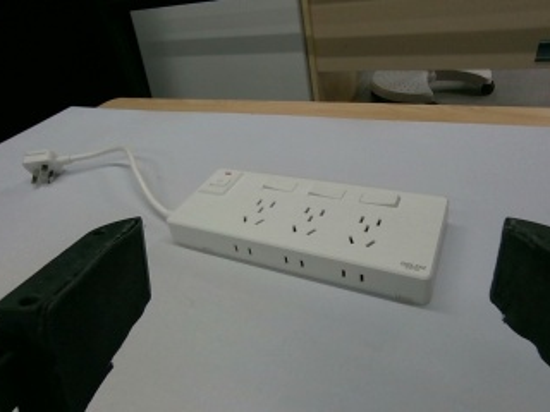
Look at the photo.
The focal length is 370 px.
What's the distance from my viewpoint to the spot at <428, 187>?
Answer: 0.329 m or so.
the depth at the spot at <471, 254>?
Answer: Around 0.261 m.
Please report the distance between the lens and the spot at <459, 52>.
Answer: That's 1.295 m.
Which would the camera see as farther away: the spot at <183, 361> or the spot at <222, 30>?
Answer: That's the spot at <222, 30>.
Depth reading at the spot at <267, 55>?
Answer: 1.580 m, roughly.
Distance of the spot at <385, 371> from the lens?
Answer: 0.205 m.
What's the straight distance from the spot at <222, 30> over to the spot at <459, 52>?
Answer: The distance is about 0.945 m.
